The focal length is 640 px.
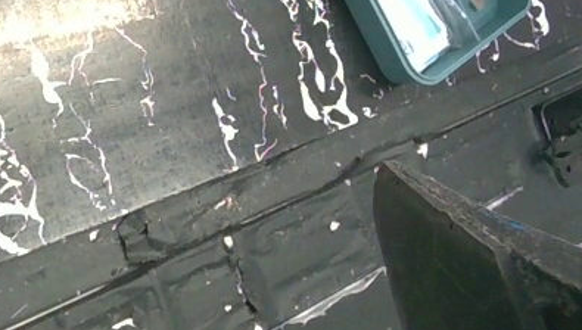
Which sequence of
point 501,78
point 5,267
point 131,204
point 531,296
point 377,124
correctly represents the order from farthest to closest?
point 501,78
point 377,124
point 131,204
point 5,267
point 531,296

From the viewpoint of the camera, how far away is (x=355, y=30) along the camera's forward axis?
1.464 ft

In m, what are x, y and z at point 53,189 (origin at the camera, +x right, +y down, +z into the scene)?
(-0.124, 0.013, 0.322)

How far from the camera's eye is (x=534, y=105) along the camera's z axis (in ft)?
1.810

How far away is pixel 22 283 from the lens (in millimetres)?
313

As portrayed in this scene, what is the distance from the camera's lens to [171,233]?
1.191 feet

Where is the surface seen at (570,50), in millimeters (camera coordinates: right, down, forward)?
(240, -100, 583)

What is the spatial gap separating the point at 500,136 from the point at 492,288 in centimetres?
44.7

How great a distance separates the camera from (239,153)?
1.270ft

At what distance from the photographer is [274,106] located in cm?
40.4

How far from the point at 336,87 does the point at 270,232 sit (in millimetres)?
108

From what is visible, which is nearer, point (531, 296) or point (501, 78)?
point (531, 296)

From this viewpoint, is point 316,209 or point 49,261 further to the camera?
point 316,209

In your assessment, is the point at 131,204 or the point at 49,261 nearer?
the point at 49,261

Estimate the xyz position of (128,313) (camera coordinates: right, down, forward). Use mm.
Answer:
(-88, 80, 345)

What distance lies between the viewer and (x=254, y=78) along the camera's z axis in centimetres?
39.6

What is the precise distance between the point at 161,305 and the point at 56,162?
0.324 feet

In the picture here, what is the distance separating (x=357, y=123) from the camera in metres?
0.444

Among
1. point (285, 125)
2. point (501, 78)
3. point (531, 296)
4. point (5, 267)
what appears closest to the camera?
point (531, 296)

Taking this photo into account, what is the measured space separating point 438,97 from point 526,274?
411mm

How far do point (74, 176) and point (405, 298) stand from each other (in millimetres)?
236

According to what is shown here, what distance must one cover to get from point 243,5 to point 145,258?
167mm

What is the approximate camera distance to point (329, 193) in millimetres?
428
